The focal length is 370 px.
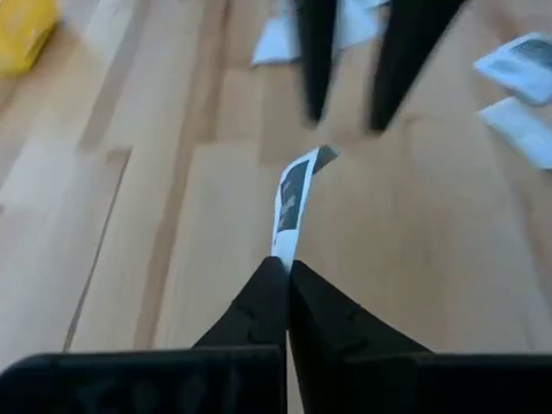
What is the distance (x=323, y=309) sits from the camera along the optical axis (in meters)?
0.075

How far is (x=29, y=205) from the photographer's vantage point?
0.229 metres

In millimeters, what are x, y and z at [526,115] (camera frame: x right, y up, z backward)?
(146, 53, -225)

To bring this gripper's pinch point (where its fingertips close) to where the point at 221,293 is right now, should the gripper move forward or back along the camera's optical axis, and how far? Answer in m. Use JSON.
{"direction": "forward", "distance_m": 0.075}

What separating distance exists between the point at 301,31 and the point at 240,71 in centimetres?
17.9

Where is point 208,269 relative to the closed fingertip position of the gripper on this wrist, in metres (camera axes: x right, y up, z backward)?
(-0.039, -0.013, -0.083)

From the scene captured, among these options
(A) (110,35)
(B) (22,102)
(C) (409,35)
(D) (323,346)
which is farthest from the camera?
(A) (110,35)

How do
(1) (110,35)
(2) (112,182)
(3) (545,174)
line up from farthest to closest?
(1) (110,35) > (2) (112,182) > (3) (545,174)

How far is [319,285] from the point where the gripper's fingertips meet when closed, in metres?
0.023

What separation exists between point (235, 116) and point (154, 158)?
6.0 centimetres

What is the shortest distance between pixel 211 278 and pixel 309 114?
10.5 centimetres

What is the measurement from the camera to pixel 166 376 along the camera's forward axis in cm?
3.5

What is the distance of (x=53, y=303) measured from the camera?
0.624 feet

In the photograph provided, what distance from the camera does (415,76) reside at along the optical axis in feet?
0.385

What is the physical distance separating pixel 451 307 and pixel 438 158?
0.087m

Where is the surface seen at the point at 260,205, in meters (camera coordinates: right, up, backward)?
(-0.009, 0.001, -0.211)

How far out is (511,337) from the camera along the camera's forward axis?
0.529 ft

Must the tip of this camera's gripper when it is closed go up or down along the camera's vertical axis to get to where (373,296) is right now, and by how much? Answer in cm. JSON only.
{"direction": "down", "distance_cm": 2.2}

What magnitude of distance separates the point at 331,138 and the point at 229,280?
0.108m

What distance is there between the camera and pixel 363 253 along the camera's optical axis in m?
0.189

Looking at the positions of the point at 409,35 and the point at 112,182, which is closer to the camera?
the point at 409,35

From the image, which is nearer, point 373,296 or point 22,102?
point 373,296

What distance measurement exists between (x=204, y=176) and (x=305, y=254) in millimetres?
81

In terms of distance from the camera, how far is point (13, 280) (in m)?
0.200

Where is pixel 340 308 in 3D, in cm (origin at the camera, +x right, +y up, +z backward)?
(1.3, -2.0, -7.5)

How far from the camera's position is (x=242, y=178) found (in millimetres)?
223

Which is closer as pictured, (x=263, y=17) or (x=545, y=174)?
(x=545, y=174)
